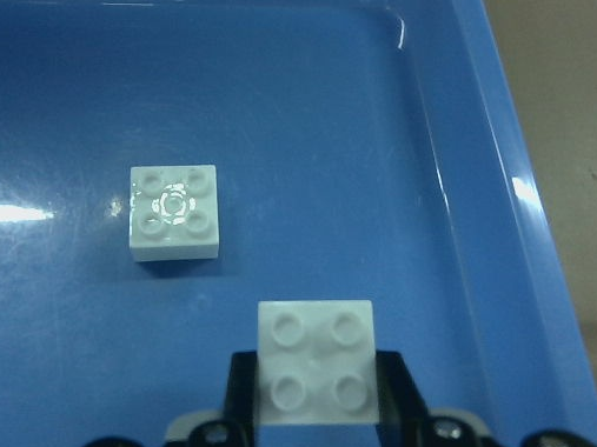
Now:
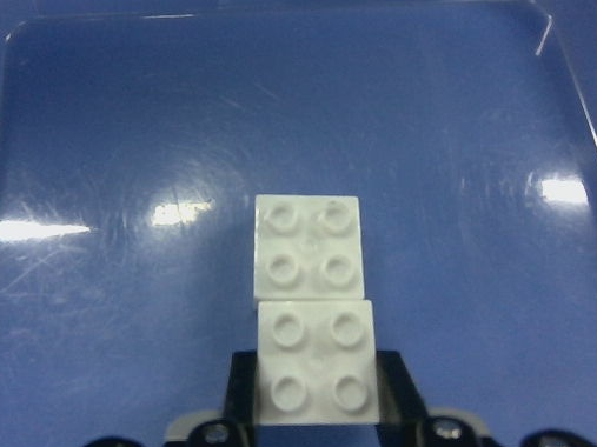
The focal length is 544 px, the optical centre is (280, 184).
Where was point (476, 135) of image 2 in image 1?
[332, 114]
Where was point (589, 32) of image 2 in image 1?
[428, 36]
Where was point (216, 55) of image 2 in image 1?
[122, 38]
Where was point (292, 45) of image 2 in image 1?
[188, 33]
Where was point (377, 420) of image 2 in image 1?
on the gripper
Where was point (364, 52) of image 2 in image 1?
[248, 42]
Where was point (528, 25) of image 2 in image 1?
[385, 28]
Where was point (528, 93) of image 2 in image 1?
[378, 83]
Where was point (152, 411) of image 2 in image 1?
[48, 316]
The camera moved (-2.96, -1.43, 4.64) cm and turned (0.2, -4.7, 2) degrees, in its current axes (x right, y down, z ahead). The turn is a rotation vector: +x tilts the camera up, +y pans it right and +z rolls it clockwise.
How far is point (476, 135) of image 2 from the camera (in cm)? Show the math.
In image 1: (332, 114)
Lens distortion: small
Corrected for the turn = (332, 114) rotated by (-0.2, 4.7, -2) degrees = (375, 113)
Parallax in x = 375 - 476 = -101 px
Pixels from centre = 375 - 280 = 95 px
Depth = (focal length · move right - pixels from centre · move ahead) / parallax = (544 · (-2.96) - 95 · 4.64) / (-101) = (-1610.24 - 440.8) / (-101) = -2051.04 / (-101) = 20.3 cm
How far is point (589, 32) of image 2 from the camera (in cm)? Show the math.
In image 1: (428, 36)
Lens distortion: small
Corrected for the turn = (428, 36) rotated by (-0.2, 4.7, -2) degrees = (472, 28)
Parallax in x = 472 - 589 = -117 px
Pixels from centre = 472 - 280 = 192 px
Depth = (focal length · move right - pixels from centre · move ahead) / parallax = (544 · (-2.96) - 192 · 4.64) / (-117) = (-1610.24 - 890.88) / (-117) = -2501.12 / (-117) = 21.4 cm
